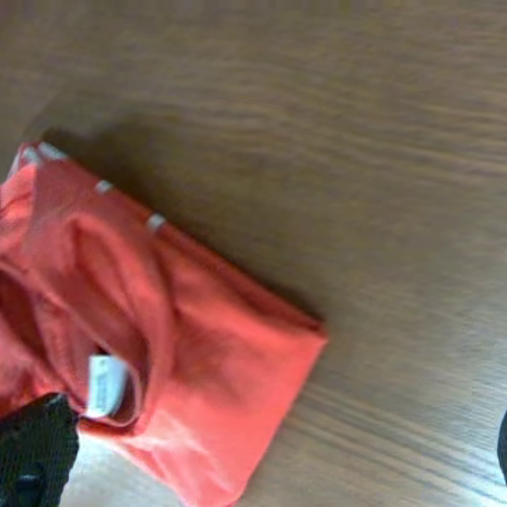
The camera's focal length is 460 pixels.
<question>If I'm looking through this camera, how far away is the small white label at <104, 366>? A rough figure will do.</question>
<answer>approx. 10 inches</answer>
